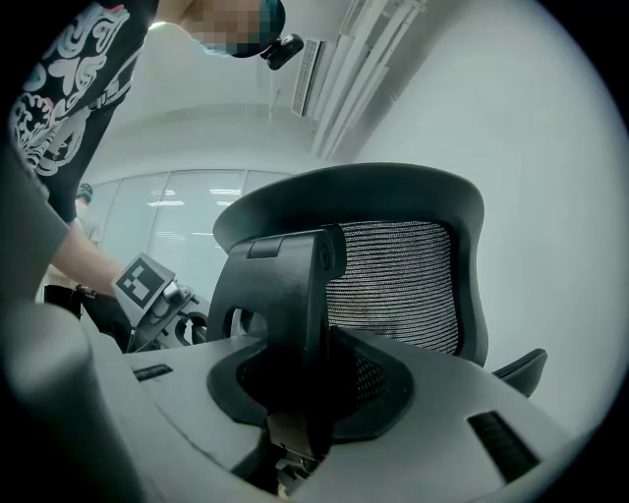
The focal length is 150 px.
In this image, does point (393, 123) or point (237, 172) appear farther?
point (237, 172)

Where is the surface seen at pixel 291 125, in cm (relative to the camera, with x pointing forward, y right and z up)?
(191.7, -36.7, 195.1)

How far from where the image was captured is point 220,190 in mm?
1530

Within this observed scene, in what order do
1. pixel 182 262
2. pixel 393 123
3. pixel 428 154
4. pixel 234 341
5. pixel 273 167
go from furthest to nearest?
pixel 273 167, pixel 182 262, pixel 393 123, pixel 428 154, pixel 234 341

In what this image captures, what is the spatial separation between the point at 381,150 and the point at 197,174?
7.207 feet

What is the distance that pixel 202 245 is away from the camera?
54.15 inches

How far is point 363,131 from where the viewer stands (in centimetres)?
160.6

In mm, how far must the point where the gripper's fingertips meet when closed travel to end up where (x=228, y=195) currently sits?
1878

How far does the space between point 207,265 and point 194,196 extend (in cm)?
86.4

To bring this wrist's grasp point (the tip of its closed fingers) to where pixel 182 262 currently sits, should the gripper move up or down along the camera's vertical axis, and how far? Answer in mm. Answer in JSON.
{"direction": "down", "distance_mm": 90}

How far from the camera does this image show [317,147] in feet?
5.833

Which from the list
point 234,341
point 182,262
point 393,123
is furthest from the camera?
point 182,262

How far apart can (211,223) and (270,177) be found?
894mm

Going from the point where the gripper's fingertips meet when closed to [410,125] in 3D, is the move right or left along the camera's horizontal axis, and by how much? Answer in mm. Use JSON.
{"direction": "right", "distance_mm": 790}

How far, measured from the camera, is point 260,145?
1.739m

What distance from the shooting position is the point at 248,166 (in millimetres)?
1658

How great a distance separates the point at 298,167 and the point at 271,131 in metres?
0.797

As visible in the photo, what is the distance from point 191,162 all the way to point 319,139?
1739 mm

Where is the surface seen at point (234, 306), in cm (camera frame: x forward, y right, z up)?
(8.1, -4.9, -3.5)

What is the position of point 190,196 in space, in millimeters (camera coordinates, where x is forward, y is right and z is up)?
(1420, -1495, 631)

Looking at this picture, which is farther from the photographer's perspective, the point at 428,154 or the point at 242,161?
the point at 242,161

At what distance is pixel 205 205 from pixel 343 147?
212.4 centimetres

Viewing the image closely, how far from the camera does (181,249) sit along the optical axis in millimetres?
1300

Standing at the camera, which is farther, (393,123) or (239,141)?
(239,141)

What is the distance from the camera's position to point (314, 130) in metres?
1.937

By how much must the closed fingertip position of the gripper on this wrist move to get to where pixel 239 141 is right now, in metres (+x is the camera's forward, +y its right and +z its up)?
(1.570, -1.047, 1.557)

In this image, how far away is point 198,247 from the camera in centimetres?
135.7
